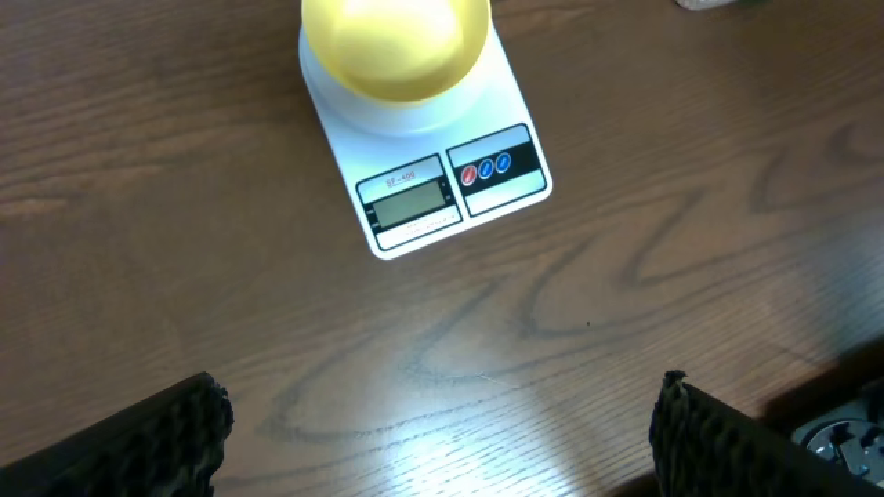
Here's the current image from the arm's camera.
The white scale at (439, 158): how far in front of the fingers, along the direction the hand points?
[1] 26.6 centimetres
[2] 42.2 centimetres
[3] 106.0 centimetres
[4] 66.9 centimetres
1

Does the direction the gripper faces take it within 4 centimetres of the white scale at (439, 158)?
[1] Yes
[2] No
1

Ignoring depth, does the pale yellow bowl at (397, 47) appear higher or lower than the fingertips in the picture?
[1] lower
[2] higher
2

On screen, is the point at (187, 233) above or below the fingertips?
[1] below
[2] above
2

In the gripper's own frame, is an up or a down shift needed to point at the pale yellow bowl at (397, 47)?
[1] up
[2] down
1

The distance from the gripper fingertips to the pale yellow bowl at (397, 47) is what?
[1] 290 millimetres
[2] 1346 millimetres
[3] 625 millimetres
1

